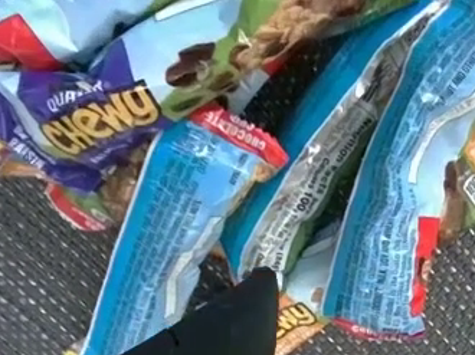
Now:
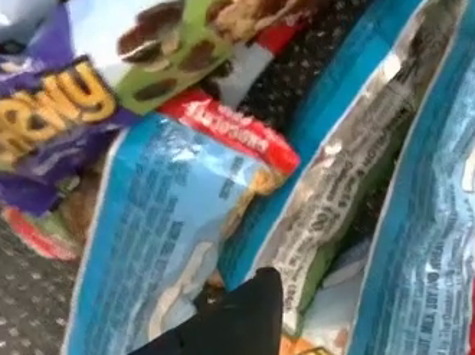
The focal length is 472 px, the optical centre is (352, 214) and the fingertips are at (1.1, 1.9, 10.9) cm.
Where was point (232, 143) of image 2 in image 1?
[239, 142]
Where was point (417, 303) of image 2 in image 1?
[374, 262]
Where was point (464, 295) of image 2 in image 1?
[408, 257]
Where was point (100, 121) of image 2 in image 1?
[146, 125]
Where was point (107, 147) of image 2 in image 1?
[145, 144]
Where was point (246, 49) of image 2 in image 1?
[250, 72]
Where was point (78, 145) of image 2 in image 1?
[127, 142]
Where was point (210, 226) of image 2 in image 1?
[221, 205]
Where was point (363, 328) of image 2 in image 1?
[335, 283]
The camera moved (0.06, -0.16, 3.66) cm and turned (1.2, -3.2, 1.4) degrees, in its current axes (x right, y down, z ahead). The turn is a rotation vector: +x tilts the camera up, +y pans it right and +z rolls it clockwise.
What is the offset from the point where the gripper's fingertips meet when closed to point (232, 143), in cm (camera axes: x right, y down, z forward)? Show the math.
In image 1: (239, 142)
Lens distortion: small
Corrected for the turn = (239, 142) rotated by (-1.2, 3.2, -1.4) degrees = (265, 155)
Shift in x = 265 - 232 = 33 px
Pixels from centre = 265 - 352 = -87 px
Depth = (focal length * move right - pixels from centre * move ahead) / shift = (472 * 0.06 - (-87) * 3.66) / 33 = (28.32 - (-318.42)) / 33 = 346.74 / 33 = 10.5 cm
Right of the camera = (x - centre x) * depth / focal length = (232 - 352) * 10.5 / 472 = -2.7 cm
Down from the camera = (y - centre y) * depth / focal length = (143 - 214) * 10.5 / 472 = -1.6 cm
Offset = (right, down, depth) - fingertips = (-2.7, -1.6, 10.5) - (1.1, 1.9, 10.9) = (-3.8, -3.5, -0.4) cm
Between the fingers? no
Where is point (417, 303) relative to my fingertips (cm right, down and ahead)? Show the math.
In image 1: (374, 262)
Lens distortion: small
Corrected for the turn = (374, 262) rotated by (-1.2, 3.2, -1.4) degrees = (402, 271)
Shift in y = 271 - 303 = -32 px
Pixels from centre = 271 - 214 = 57 px
Depth = (focal length * move down - pixels from centre * move ahead) / shift = (472 * (-0.16) - 57 * 3.66) / (-32) = (-75.52 - 208.62) / (-32) = -284.14 / (-32) = 8.9 cm
Right of the camera = (x - centre x) * depth / focal length = (417 - 352) * 8.9 / 472 = 1.2 cm
Down from the camera = (y - centre y) * depth / focal length = (303 - 214) * 8.9 / 472 = 1.7 cm
Offset = (right, down, depth) - fingertips = (1.2, 1.7, 8.9) - (1.1, 1.9, 10.9) = (0.1, -0.2, -2.0) cm
Between the fingers? yes
